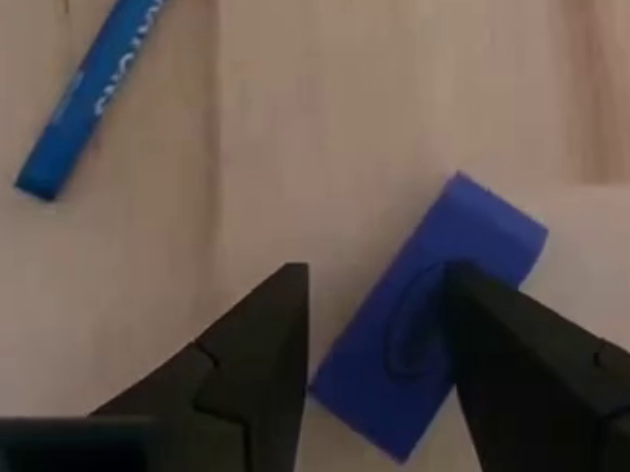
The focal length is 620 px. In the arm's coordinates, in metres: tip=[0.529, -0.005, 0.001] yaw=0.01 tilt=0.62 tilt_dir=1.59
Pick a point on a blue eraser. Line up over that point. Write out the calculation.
Blue eraser: at (382, 384)
Going straight down, the gripper lands at: (391, 287)
Gap right in the image ≈ -0.002 m
Gap up in the image ≈ -0.016 m
Image right, in the arm's axes = (cos(yaw), sin(yaw)) = (cos(0.01), sin(0.01)) = (1.000, 0.010)
Image up, in the arm's axes = (-sin(yaw), cos(yaw)) = (-0.010, 1.000)
Move = gap right * image right + gap up * image up = -0.002 * (1.000, 0.010) + (-0.016) * (-0.010, 1.000) = (-0.002, -0.016) m
Target = tip + move = (0.529, -0.005) + (-0.002, -0.016) = (0.527, -0.021) m
Length of the move = sqrt((-0.002)^2 + (-0.016)^2) = 0.016 m
Already lined up (within 0.02 m)? 0.016 < 0.02, so yes
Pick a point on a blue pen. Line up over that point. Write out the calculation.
Blue pen: at (108, 62)
Going straight down, the gripper lands at: (391, 287)
Gap right in the image ≈ -0.053 m
Gap up in the image ≈ 0.042 m
Image right, in the arm's axes = (cos(yaw), sin(yaw)) = (cos(0.01), sin(0.01)) = (1.000, 0.010)
Image up, in the arm's axes = (-sin(yaw), cos(yaw)) = (-0.010, 1.000)
Move = gap right * image right + gap up * image up = -0.053 * (1.000, 0.010) + 0.042 * (-0.010, 1.000) = (-0.053, 0.041) m
Target = tip + move = (0.529, -0.005) + (-0.053, 0.041) = (0.476, 0.036) m
Length of the move = sqrt((-0.053)^2 + 0.041^2) = 0.067 m
Already lined up (within 0.02 m)? 0.067 >= 0.02, so no
